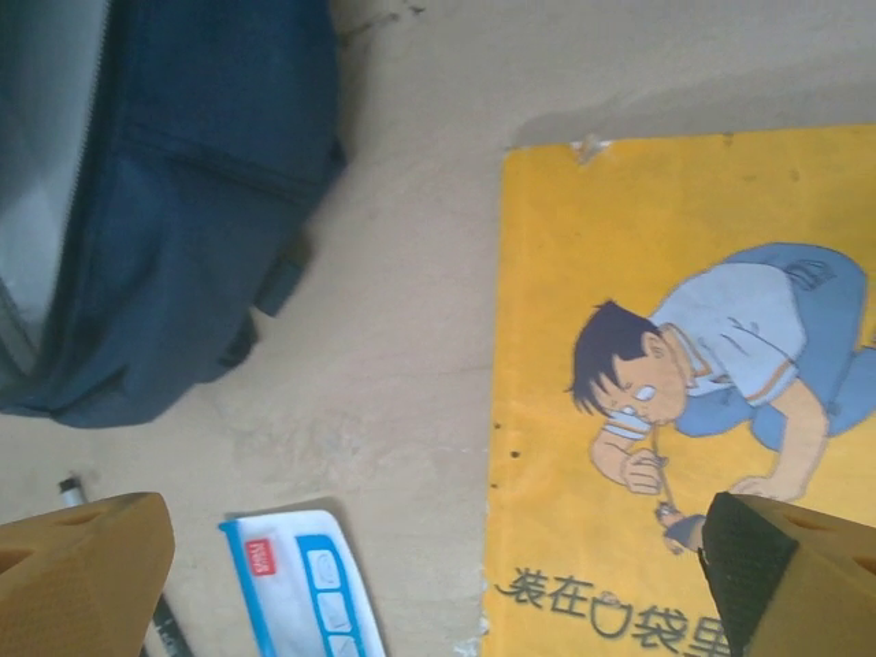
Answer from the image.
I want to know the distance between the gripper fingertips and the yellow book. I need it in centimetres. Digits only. 9.7
